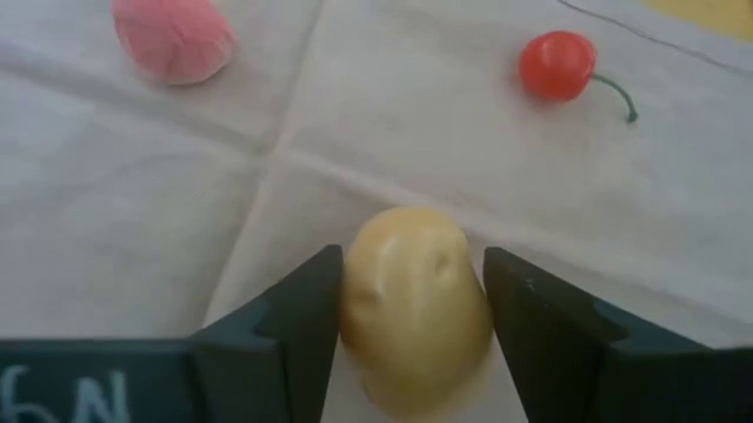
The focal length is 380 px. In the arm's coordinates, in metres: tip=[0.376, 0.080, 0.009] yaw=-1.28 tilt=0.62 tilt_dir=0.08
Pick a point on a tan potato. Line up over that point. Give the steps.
Tan potato: pixel (414, 308)
Going straight down, the gripper lands at: (412, 273)
Gap right in the picture ≈ -0.005 m
Gap up in the picture ≈ -0.009 m
Picture right, in the arm's axes = (cos(yaw), sin(yaw)) = (cos(-1.28), sin(-1.28)) = (0.287, -0.958)
Picture up, in the arm's axes = (-sin(yaw), cos(yaw)) = (0.958, 0.287)
Move = gap right · picture right + gap up · picture up = -0.005 · (0.287, -0.958) + (-0.009) · (0.958, 0.287) = (-0.010, 0.002) m
Goal = tip + move = (0.376, 0.080) + (-0.010, 0.002) = (0.366, 0.082) m
Length of the move = √((-0.010)² + 0.002²) = 0.010 m
Lined up before moving (within 0.02 m)? 0.010 < 0.02, so yes
